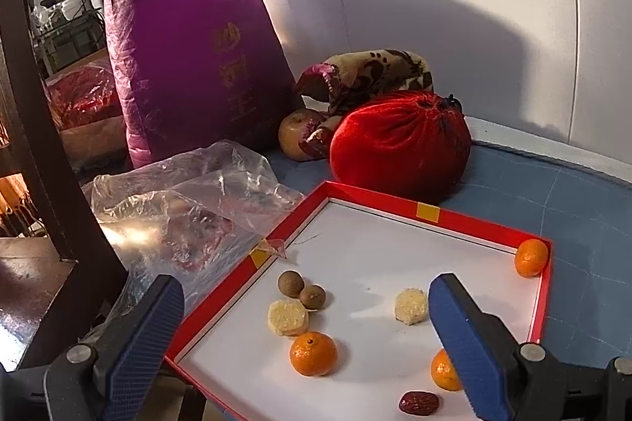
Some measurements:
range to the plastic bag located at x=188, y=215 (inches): 15.3
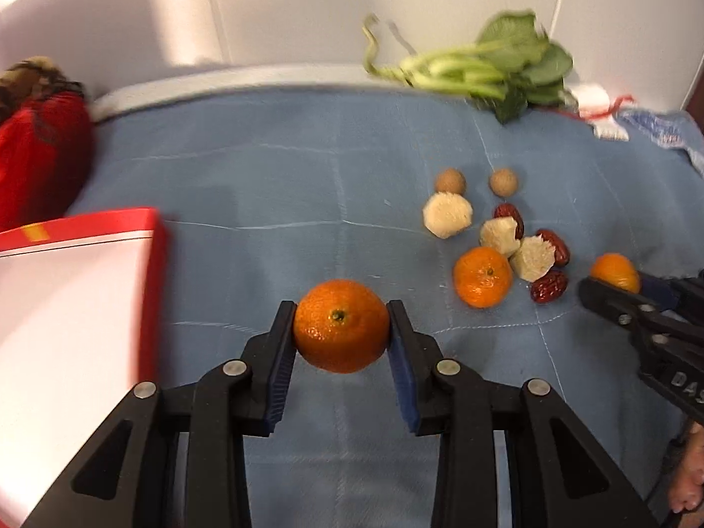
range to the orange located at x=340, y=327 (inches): 3.8
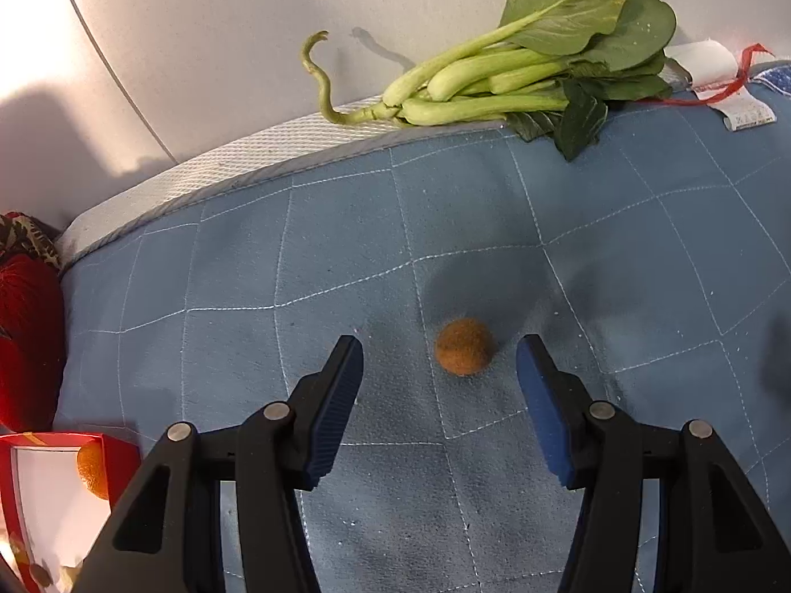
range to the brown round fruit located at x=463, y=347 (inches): 4.7
